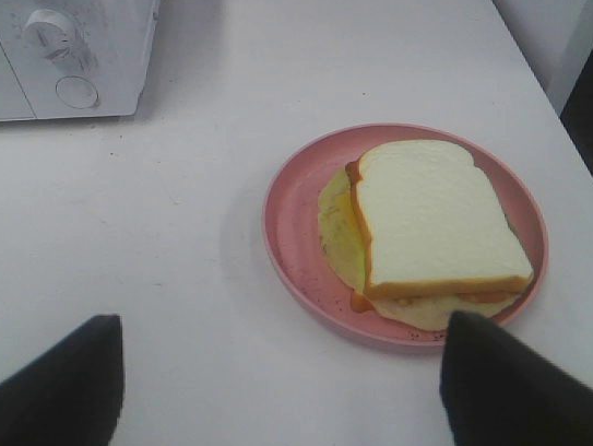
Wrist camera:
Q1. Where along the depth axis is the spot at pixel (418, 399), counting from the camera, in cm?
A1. roughly 35.2 centimetres

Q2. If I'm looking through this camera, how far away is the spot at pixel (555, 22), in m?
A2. roughly 0.560 metres

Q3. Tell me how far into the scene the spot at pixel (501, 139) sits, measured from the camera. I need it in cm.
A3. roughly 50.4 centimetres

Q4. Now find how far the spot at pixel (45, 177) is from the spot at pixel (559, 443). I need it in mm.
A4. roughly 484 millimetres

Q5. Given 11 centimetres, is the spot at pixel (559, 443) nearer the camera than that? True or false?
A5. true

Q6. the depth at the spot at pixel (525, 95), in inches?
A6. roughly 21.4 inches

